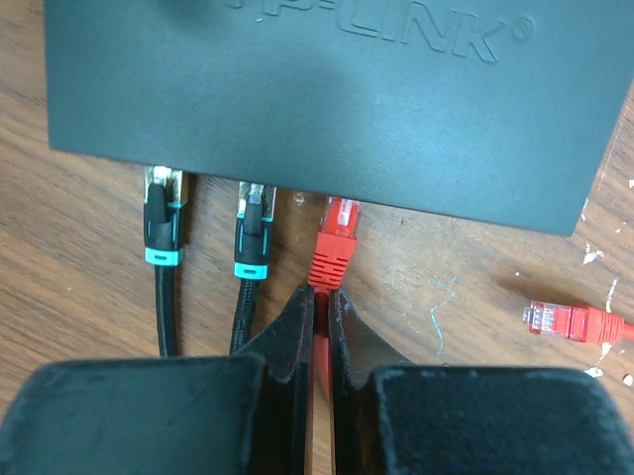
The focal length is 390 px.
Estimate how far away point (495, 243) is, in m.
0.149
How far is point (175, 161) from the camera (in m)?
0.109
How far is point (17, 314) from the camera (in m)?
0.148
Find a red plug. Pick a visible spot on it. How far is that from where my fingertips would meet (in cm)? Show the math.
Where the fingertips would meet: pixel (321, 290), depth: about 14.9 cm
Red plug: pixel (581, 324), depth: about 14.1 cm
Ahead = object depth - fingertip depth = 14.1 - 14.9 = -0.8 cm
Right of the fingertips: about 9.6 cm
Down from the fingertips: about 1.2 cm
Distance = sqrt(ahead^2 + right^2 + down^2) = sqrt((-0.8)^2 + 9.6^2 + 1.2^2) = 9.7 cm
